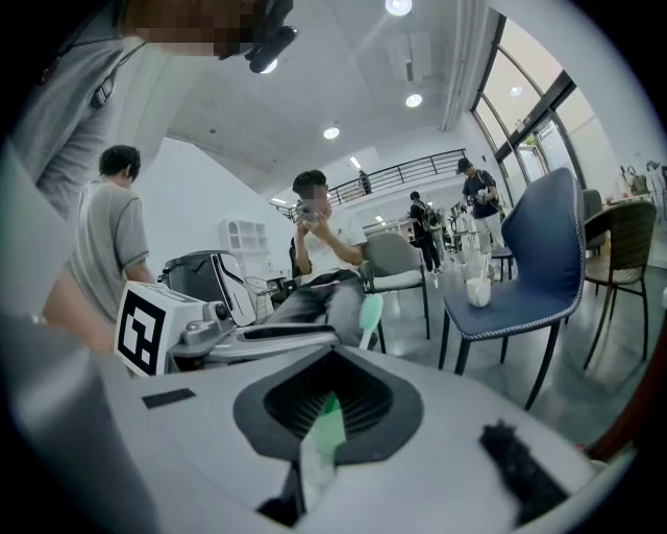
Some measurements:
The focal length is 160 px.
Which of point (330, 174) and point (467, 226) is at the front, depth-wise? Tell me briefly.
Looks like point (467, 226).
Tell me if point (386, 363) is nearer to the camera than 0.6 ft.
yes
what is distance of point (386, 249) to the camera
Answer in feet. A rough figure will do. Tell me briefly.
Maybe 3 ft.
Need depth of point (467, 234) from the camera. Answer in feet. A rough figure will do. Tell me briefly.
The depth is 5 ft.
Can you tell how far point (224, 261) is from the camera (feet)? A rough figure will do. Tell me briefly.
Point (224, 261) sits about 4 ft away.
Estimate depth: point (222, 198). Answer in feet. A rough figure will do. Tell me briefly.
Point (222, 198) sits about 8 ft away.
